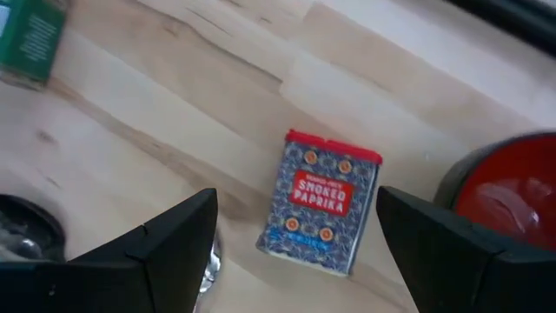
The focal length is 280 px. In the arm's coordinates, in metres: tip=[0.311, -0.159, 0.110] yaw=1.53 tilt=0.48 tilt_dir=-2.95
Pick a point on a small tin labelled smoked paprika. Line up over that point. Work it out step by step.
Small tin labelled smoked paprika: at (321, 207)
Going straight down, the gripper lands at: (306, 195)
Gap right in the image ~ 0.009 m
Gap up in the image ~ -0.008 m
Image right, in the arm's axes = (cos(yaw), sin(yaw)) = (cos(1.53), sin(1.53)) = (0.041, 0.999)
Image up, in the arm's axes = (-sin(yaw), cos(yaw)) = (-0.999, 0.041)
Move = gap right * image right + gap up * image up = 0.009 * (0.041, 0.999) + (-0.008) * (-0.999, 0.041) = (0.008, 0.009) m
Goal = tip + move = (0.311, -0.159) + (0.008, 0.009) = (0.319, -0.150) m
Length of the move = sqrt(0.008**2 + 0.009**2) = 0.012 m
Lined up before moving (within 0.02 m)? 0.012 < 0.02, so yes
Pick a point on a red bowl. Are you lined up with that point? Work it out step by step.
Red bowl: at (508, 186)
Going straight down, the gripper lands at: (306, 195)
Gap right in the image ~ 0.135 m
Gap up in the image ~ 0.006 m
Image right, in the arm's axes = (cos(yaw), sin(yaw)) = (cos(1.53), sin(1.53)) = (0.041, 0.999)
Image up, in the arm's axes = (-sin(yaw), cos(yaw)) = (-0.999, 0.041)
Move = gap right * image right + gap up * image up = 0.135 * (0.041, 0.999) + 0.006 * (-0.999, 0.041) = (0.000, 0.135) m
Goal = tip + move = (0.311, -0.159) + (0.000, 0.135) = (0.311, -0.024) m
Length of the move = sqrt(0.000**2 + 0.135**2) = 0.135 m
Lined up (within 0.02 m)? 0.135 >= 0.02, so no
